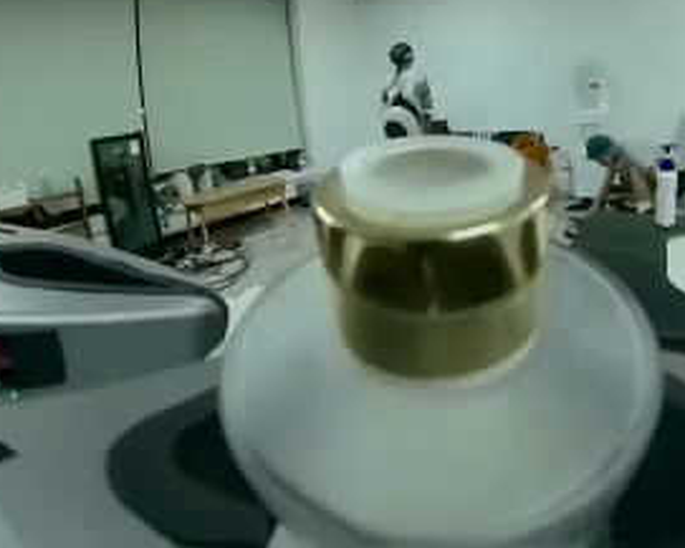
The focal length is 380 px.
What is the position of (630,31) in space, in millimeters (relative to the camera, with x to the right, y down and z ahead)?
(2233, -1838, 2001)

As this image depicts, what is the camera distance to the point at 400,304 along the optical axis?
0.211 ft

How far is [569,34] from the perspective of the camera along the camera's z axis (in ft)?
7.749

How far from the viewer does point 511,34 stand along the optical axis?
8.949ft

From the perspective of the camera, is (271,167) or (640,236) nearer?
(640,236)

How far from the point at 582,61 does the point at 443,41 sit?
1.460m

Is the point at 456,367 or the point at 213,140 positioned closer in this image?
the point at 456,367

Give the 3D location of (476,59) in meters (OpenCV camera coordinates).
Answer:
(1.229, -2.040, 3.088)

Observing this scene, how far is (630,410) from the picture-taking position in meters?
0.066

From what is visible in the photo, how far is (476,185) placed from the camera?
0.062m

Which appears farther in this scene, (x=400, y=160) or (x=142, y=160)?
(x=142, y=160)

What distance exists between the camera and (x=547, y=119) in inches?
112.76

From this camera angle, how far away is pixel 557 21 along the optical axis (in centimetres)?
238.8

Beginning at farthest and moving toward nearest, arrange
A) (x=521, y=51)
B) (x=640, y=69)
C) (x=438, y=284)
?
(x=521, y=51), (x=640, y=69), (x=438, y=284)

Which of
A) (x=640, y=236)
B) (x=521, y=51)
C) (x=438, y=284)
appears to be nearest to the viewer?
(x=438, y=284)

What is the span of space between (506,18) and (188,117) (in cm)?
309.0

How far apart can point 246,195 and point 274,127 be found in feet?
3.828

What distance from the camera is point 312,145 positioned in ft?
13.122

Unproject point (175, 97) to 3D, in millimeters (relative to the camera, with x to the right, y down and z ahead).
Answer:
(-1554, -1459, 3163)

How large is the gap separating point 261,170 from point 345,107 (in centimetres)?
118.7

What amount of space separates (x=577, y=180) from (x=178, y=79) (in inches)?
142.27

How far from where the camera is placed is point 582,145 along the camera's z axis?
8.316 feet

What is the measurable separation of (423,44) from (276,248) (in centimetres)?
257.1
